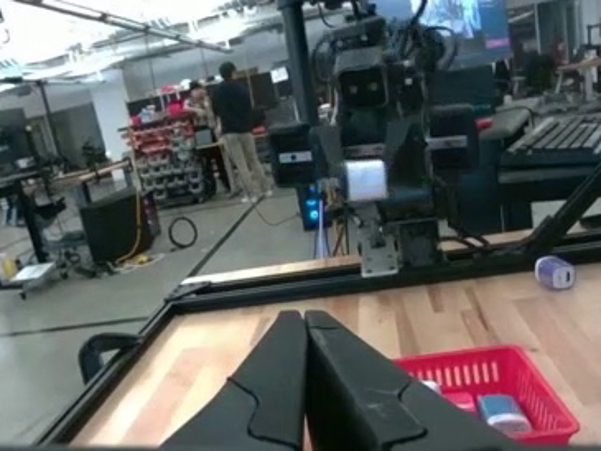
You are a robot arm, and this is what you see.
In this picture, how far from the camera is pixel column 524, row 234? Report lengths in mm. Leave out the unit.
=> 802
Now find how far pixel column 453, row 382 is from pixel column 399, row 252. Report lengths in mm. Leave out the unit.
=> 323
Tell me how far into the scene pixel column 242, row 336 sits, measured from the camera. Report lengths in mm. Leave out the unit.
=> 658
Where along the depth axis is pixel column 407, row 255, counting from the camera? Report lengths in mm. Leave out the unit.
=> 729
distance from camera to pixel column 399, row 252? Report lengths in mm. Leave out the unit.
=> 740
